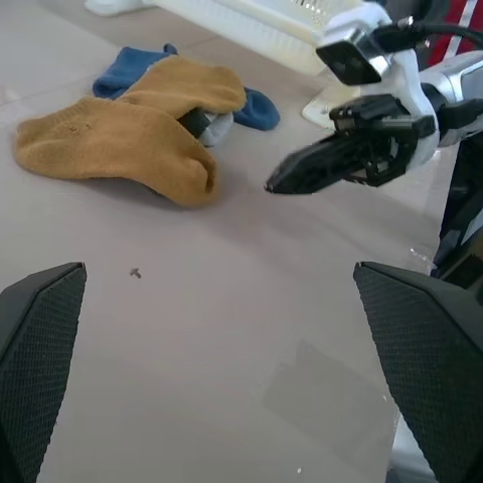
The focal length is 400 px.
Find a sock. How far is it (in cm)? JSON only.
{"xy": [99, 138], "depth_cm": 31.7}
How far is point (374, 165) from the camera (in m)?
0.289
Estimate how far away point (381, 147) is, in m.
0.284
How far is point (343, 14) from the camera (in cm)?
26.6
